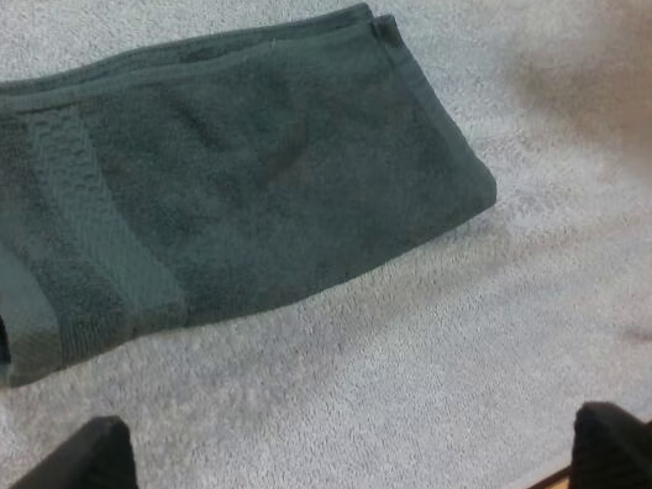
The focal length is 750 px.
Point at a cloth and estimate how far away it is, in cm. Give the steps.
Pixel: (200, 180)
Opposite edges: (163, 45), (244, 313)
Apparent size = √((244 - 163)² + (313 - 45)²) = 280 px
True size ≈ 14.7 cm
Depth = focal length × true size / apparent size = 750 × 14.7 / 280 = 39.4 cm
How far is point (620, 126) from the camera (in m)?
0.569
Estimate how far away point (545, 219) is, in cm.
49.7
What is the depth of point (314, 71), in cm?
43.4
